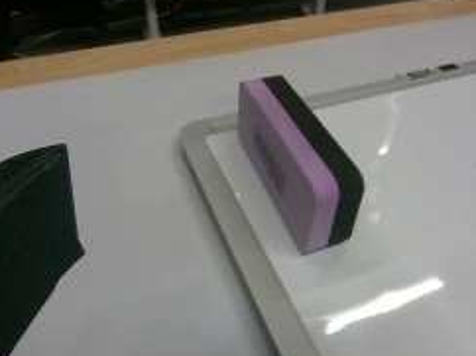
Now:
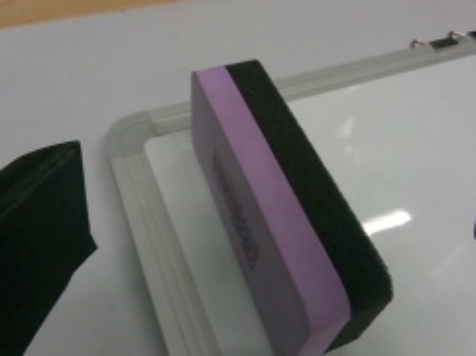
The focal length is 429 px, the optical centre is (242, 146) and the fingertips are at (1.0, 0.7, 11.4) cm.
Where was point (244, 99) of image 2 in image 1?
[274, 94]
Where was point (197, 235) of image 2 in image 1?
[243, 185]
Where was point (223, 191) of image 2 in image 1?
[261, 153]
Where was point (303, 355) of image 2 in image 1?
[314, 235]
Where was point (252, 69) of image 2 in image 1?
[279, 80]
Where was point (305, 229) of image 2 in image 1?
[313, 154]
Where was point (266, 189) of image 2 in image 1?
[290, 137]
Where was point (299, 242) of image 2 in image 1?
[309, 158]
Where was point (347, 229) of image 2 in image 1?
[339, 155]
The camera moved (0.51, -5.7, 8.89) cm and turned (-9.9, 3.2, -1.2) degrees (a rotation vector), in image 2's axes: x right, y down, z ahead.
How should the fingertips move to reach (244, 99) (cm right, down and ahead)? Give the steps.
In image 1: (274, 94)
Lens distortion: small
Without the rotation = (274, 94) rotated by (9.9, -3.2, 1.2) degrees = (253, 17)
Shift in y = 17 - 99 = -82 px
Pixels from centre = 17 - 146 = -129 px
Depth = (focal length × move down - pixels from centre × move ahead) / shift = (429 × (-5.7) - (-129) × 8.89) / (-82) = (-2445.3 - (-1146.81)) / (-82) = -1298.49 / (-82) = 15.8 cm
Right of the camera = (x - centre x) × depth / focal length = (244 - 242) × 15.8 / 429 = 0.1 cm
Down from the camera = (y - centre y) × depth / focal length = (99 - 146) × 15.8 / 429 = -1.7 cm
From the fingertips = (right, down, depth) - fingertips = (0.1, -1.7, 15.8) - (1.0, 0.7, 11.4) = (-0.9, -2.4, 4.4) cm
Between the fingers? no
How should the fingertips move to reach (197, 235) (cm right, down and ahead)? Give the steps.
In image 1: (243, 185)
Lens distortion: small
Without the rotation = (243, 185) rotated by (9.9, -3.2, 1.2) degrees = (219, 110)
Shift in y = 110 - 235 = -125 px
Pixels from centre = 110 - 146 = -36 px
Depth = (focal length × move down - pixels from centre × move ahead) / shift = (429 × (-5.7) - (-36) × 8.89) / (-125) = (-2445.3 - (-320.04)) / (-125) = -2125.26 / (-125) = 17.0 cm
Right of the camera = (x - centre x) × depth / focal length = (197 - 242) × 17.0 / 429 = -1.8 cm
Down from the camera = (y - centre y) × depth / focal length = (235 - 146) × 17.0 / 429 = 3.5 cm
From the fingertips = (right, down, depth) - fingertips = (-1.8, 3.5, 17.0) - (1.0, 0.7, 11.4) = (-2.8, 2.8, 5.6) cm
Between the fingers? no
